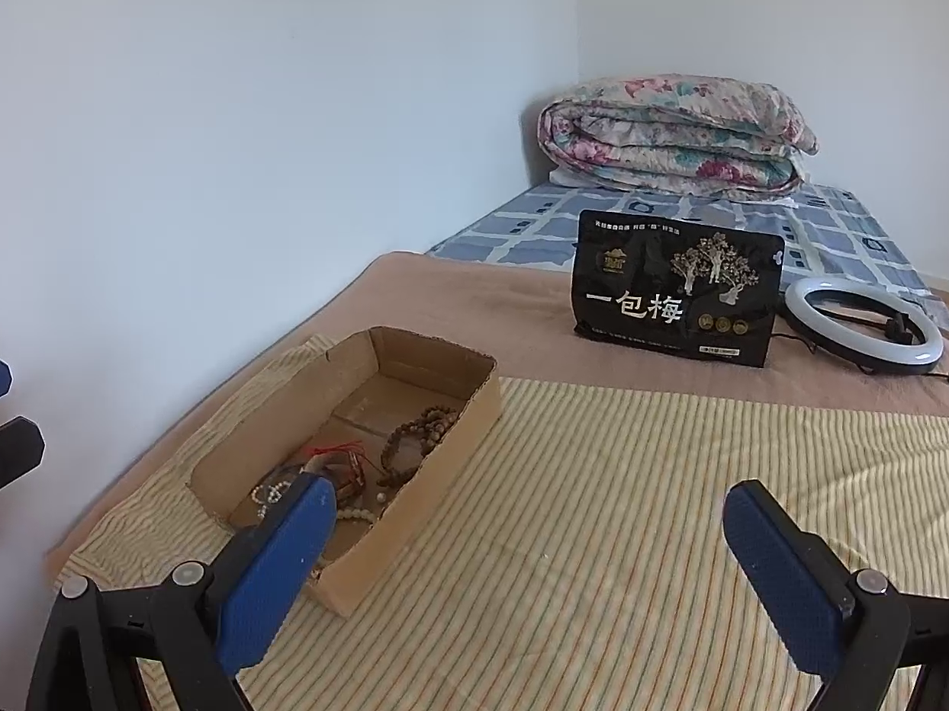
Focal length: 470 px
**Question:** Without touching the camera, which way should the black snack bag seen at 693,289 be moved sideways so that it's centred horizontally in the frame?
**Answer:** left

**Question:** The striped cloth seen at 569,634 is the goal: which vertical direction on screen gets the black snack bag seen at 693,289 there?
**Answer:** down

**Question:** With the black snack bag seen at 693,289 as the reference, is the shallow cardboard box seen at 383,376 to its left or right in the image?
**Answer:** left

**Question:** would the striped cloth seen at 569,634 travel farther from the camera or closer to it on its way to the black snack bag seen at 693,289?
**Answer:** farther

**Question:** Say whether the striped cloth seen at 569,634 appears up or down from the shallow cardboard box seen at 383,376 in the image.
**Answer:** down

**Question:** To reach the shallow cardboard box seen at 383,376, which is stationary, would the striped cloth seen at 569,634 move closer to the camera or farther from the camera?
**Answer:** farther

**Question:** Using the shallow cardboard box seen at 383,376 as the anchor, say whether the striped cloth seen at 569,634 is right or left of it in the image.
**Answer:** right

